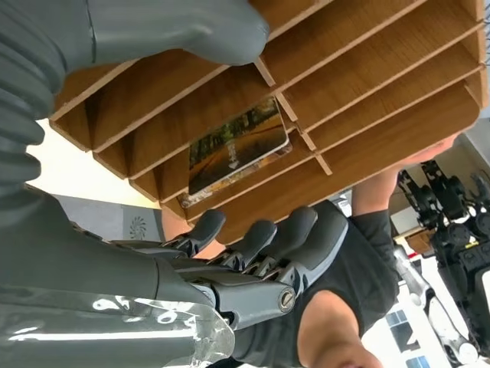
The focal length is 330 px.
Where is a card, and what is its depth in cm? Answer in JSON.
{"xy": [236, 143], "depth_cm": 15.7}
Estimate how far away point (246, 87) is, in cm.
17.0
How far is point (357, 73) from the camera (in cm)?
17.2
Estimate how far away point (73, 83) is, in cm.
14.9
